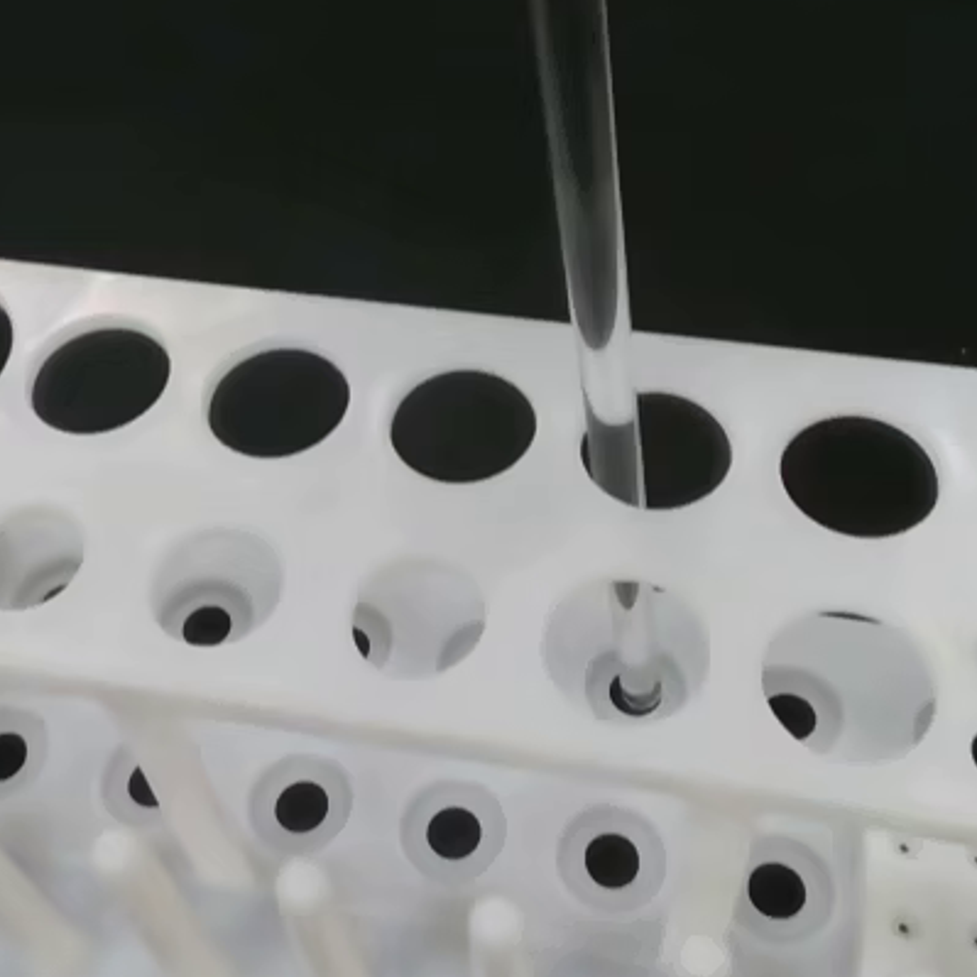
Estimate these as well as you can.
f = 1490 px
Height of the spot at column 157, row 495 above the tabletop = 3.3 inches.
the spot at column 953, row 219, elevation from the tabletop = 0.0 inches.
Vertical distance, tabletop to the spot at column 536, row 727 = 3.4 inches.
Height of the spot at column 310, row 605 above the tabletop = 3.3 inches.
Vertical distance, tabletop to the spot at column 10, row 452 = 3.3 inches.
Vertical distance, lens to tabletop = 10.4 inches.
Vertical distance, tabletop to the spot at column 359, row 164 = 0.0 inches.
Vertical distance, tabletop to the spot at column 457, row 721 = 3.4 inches.
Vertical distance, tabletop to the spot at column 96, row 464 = 3.3 inches.
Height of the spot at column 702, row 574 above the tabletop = 3.4 inches.
